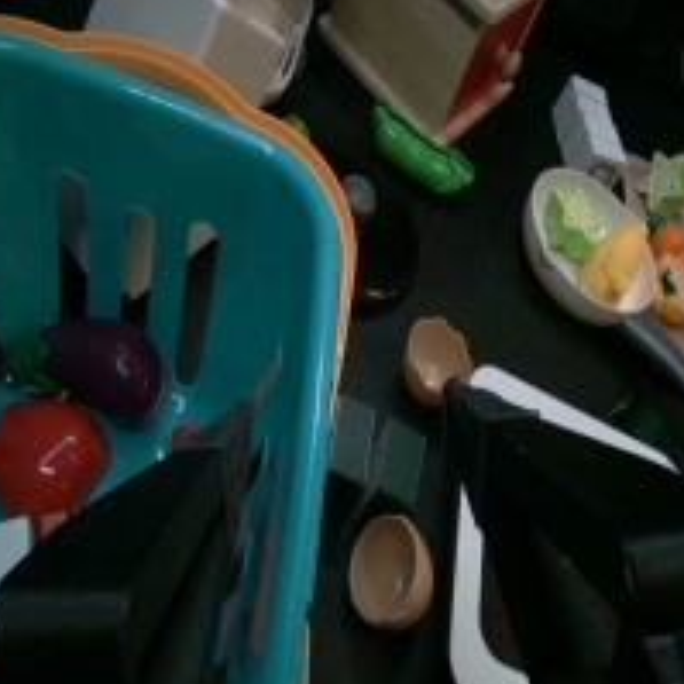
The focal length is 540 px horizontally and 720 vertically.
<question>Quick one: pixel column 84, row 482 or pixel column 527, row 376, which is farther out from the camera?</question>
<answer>Pixel column 527, row 376</answer>
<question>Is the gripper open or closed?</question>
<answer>The gripper is open, with its two jaws apart.</answer>
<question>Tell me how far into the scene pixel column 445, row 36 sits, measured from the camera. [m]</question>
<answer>0.431 m</answer>
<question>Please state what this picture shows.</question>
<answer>The picture shows a robotic gripper above a dark surface scattered with toy food and containers, including a teal basket.</answer>
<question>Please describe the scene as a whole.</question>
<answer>Two dark gripper jaws extend into a dimly lit view of a black surface. On the left, a teal basket with slots in its side holds a toy eggplant and a shiny red item, with an orange rim visible behind it. To the right are two brown eggshell halves, a white-framed object and a pan containing green and yellow toy food, while a wooden box-like object and a green item lie near the top.</answer>
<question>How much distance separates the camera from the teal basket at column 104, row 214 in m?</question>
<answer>0.252 m</answer>
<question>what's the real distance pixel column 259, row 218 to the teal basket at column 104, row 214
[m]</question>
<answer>0.076 m</answer>
